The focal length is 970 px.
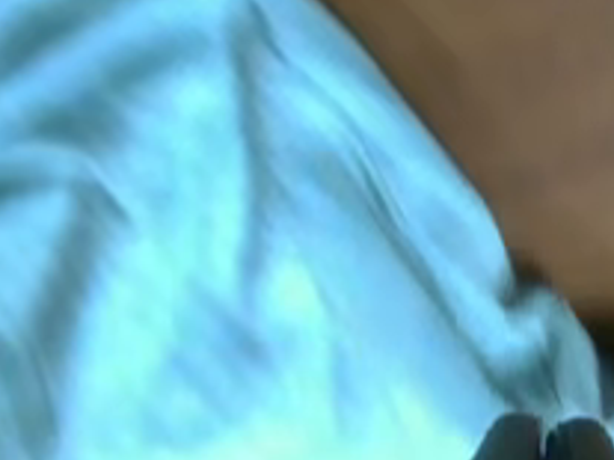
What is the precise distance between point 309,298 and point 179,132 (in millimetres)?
42

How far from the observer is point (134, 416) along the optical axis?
0.753ft

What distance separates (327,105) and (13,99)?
60 mm

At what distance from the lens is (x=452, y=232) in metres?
0.19

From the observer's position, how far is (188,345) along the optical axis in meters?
0.22

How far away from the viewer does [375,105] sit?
0.590 ft

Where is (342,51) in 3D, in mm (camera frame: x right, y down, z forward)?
(7, -32, 177)

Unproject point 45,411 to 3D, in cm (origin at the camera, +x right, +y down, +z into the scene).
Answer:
(-5.5, 3.9, 23.7)

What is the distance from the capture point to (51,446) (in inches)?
9.39

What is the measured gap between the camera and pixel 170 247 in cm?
20.9

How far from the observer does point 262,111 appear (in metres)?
0.19

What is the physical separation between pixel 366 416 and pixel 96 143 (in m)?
0.08

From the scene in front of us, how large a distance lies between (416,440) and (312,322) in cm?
3.4

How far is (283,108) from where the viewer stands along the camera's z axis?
0.608 ft

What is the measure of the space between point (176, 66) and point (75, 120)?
0.080ft

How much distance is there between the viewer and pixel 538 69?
17.2cm

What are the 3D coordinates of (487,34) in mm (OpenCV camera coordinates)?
(32, -35, 171)

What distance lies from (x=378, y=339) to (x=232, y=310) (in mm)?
31
